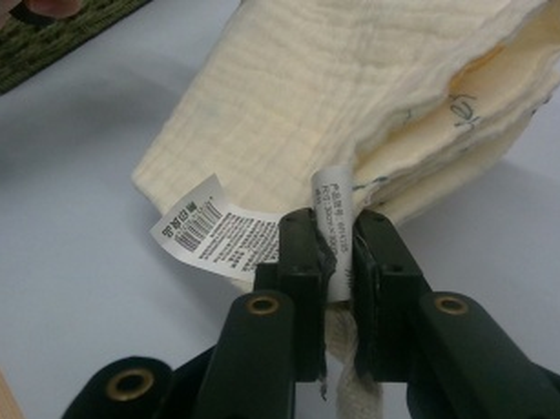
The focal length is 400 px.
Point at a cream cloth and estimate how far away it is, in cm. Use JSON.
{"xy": [398, 86], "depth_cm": 11.9}
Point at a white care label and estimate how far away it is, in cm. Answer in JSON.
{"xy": [331, 183], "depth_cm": 9.5}
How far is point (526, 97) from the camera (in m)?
0.119
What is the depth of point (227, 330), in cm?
6.3
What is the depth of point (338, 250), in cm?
9.4
